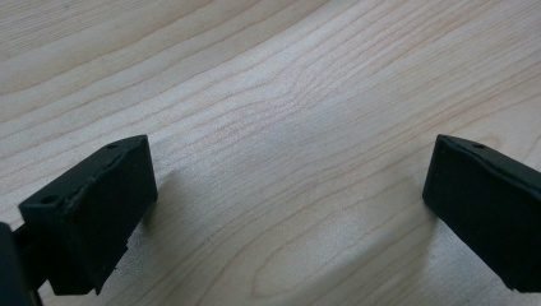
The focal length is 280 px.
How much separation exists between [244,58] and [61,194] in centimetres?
8.7

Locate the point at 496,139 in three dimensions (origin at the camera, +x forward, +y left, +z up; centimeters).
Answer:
(10.6, -8.8, 0.5)

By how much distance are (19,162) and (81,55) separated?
5.0 cm

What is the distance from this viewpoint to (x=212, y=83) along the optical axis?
4.53 inches

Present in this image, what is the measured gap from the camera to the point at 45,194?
2.19 inches

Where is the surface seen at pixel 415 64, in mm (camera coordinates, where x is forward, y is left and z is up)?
(120, -63, 39)

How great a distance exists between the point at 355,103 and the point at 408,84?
0.085ft

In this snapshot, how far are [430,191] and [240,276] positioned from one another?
67 mm

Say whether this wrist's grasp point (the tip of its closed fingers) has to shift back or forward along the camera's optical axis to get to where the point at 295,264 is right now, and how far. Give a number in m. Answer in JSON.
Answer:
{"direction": "back", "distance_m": 0.022}

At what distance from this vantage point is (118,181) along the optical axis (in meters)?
0.07

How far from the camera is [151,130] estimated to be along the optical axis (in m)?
0.11

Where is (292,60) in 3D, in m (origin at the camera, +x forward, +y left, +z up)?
(0.120, -0.010, 0.040)

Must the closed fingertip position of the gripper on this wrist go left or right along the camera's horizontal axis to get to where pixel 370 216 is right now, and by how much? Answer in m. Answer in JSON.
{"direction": "right", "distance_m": 0.024}

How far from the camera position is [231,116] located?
109 millimetres

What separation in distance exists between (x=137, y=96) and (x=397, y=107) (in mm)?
106

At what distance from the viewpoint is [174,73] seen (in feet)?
0.38

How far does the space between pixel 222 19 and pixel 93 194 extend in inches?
3.91

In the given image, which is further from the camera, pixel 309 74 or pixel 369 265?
pixel 309 74

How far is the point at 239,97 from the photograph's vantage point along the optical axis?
0.369 ft

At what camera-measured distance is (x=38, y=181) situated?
0.10 meters

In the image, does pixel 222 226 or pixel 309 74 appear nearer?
pixel 222 226

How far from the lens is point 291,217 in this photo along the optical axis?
95mm

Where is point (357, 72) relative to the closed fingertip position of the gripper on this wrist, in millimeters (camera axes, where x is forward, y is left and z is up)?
(6, -27, 37)

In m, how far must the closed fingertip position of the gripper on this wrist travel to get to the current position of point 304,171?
0.01
